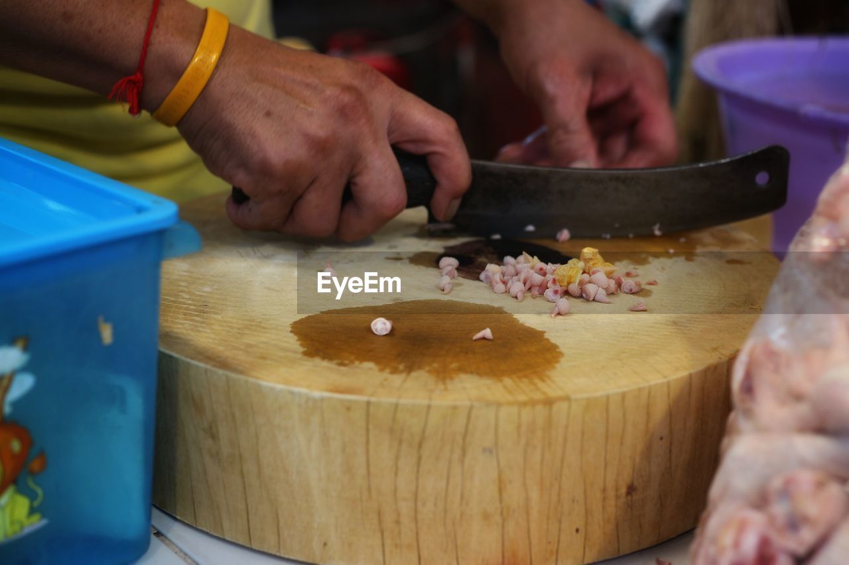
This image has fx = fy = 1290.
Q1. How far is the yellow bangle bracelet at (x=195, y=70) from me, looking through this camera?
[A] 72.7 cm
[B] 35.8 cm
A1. [A] 72.7 cm

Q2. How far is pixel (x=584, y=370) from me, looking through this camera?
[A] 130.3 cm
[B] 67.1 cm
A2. [B] 67.1 cm

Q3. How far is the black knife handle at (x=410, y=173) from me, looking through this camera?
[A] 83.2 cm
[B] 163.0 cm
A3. [A] 83.2 cm

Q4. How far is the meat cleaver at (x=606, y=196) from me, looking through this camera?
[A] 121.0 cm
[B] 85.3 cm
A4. [B] 85.3 cm

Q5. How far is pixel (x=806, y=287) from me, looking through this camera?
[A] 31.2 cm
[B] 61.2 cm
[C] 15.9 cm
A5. [B] 61.2 cm

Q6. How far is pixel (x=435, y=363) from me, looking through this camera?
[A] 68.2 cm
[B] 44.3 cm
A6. [A] 68.2 cm

